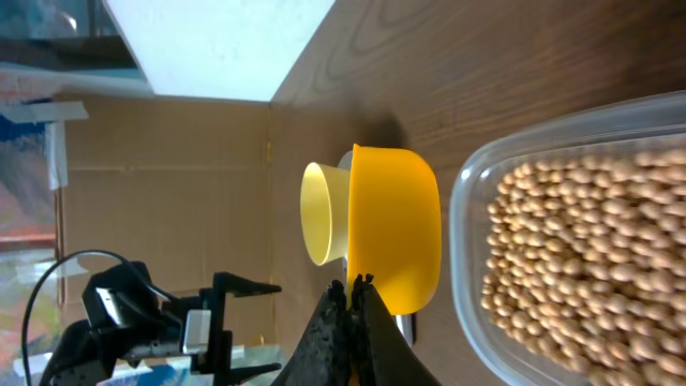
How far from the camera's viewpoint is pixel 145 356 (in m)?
0.44

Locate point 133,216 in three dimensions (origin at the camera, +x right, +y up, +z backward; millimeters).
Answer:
(-615, -74, -1030)

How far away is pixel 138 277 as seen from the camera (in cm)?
41.5

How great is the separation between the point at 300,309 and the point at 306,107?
469 millimetres

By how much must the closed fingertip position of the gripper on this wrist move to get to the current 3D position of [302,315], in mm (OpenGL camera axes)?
(-86, -256, -716)

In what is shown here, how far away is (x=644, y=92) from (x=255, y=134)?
1096mm

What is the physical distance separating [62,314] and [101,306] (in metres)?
0.78

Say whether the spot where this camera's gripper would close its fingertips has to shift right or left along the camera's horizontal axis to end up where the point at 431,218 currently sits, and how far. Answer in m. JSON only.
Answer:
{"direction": "right", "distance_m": 0.032}

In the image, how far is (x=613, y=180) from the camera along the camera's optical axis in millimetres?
142

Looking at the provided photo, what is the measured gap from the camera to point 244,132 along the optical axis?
1.15m

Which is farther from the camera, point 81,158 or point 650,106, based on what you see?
point 81,158

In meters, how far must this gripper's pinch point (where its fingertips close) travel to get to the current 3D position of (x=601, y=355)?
0.12

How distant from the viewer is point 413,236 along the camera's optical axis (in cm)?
11.7

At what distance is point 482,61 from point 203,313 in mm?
367

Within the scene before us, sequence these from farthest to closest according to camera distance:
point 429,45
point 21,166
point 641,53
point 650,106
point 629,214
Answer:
point 21,166 → point 429,45 → point 641,53 → point 629,214 → point 650,106

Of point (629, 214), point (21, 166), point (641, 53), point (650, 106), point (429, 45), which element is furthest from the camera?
point (21, 166)

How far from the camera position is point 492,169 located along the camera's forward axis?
17.7 centimetres

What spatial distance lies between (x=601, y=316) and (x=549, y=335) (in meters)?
0.03

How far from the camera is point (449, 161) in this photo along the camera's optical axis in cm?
30.8

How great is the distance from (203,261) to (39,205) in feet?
1.52

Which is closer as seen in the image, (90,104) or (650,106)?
(650,106)

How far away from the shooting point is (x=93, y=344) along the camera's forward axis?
416 mm

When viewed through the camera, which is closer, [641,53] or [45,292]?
[641,53]

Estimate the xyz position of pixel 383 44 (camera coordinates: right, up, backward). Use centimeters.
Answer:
(5.2, 17.7, -41.8)

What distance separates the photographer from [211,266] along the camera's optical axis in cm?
110.8

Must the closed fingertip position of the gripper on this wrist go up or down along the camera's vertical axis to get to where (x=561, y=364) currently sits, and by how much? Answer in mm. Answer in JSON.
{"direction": "down", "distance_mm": 41}

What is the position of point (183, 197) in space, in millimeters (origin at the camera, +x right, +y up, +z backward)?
(-486, -21, -1081)
